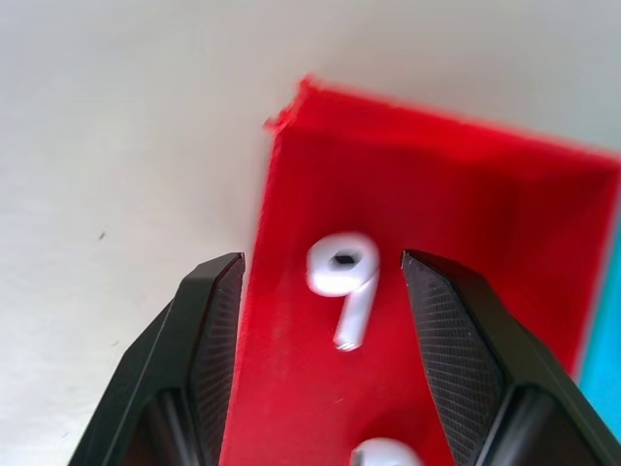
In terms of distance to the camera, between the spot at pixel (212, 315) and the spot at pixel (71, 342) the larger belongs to the spot at pixel (71, 342).
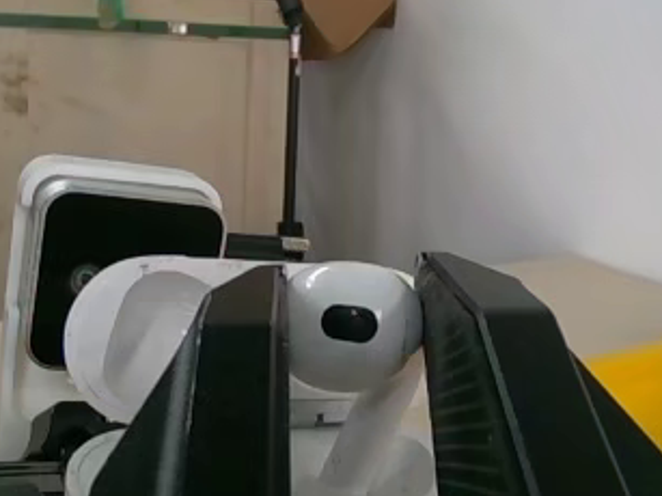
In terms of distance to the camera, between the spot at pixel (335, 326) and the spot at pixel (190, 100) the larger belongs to the spot at pixel (190, 100).
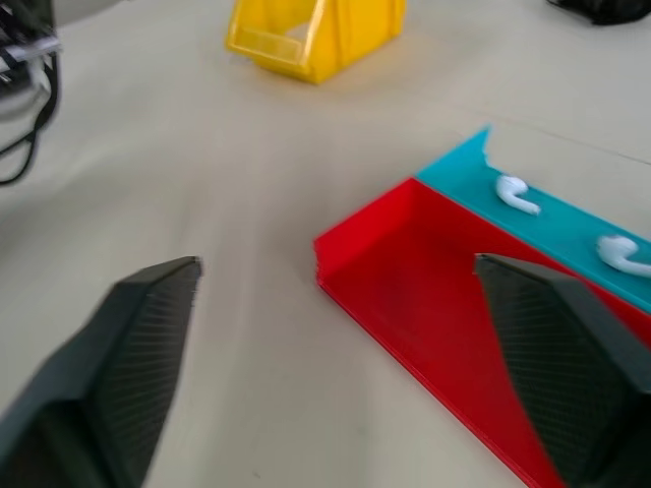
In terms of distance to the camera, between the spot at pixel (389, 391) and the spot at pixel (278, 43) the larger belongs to the spot at pixel (278, 43).
